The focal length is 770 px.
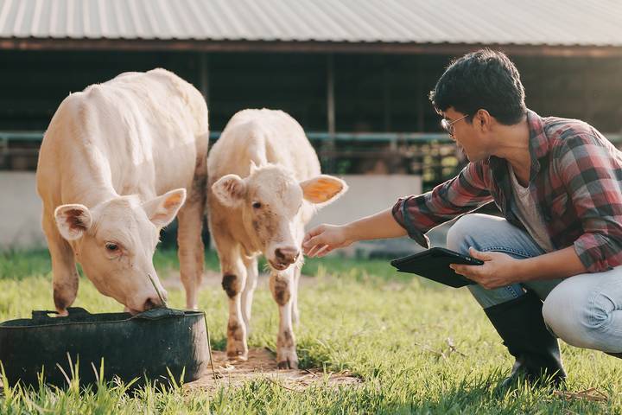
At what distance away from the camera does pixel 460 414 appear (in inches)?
120

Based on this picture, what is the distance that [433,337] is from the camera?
5.08 metres

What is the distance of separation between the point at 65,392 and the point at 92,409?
0.48 meters

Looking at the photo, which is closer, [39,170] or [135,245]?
[135,245]

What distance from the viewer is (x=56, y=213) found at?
3.98 m

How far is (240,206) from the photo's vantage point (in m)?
5.15

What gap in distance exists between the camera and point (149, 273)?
13.1 ft

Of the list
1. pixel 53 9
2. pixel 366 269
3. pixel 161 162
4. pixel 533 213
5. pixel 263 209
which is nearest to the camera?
pixel 533 213

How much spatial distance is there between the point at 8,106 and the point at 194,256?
10.2m

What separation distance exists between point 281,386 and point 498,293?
1.13m

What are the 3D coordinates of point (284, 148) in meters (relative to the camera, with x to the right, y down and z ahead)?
(-0.20, -0.45, 5.86)

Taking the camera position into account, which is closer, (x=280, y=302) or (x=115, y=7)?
(x=280, y=302)

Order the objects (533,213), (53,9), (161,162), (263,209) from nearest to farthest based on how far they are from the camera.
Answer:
1. (533,213)
2. (263,209)
3. (161,162)
4. (53,9)

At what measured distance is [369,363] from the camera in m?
4.17

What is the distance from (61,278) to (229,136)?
5.85 feet

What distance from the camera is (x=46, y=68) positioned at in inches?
584

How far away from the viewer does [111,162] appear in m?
4.90

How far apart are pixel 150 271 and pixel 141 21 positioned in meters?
9.69

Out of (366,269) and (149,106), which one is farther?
(366,269)

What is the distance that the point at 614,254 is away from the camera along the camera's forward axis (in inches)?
123

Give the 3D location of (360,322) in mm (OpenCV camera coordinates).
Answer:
(365, 841, 5691)

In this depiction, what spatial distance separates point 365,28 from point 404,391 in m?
10.4

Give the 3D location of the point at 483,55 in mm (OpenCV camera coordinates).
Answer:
(742, -652, 3334)
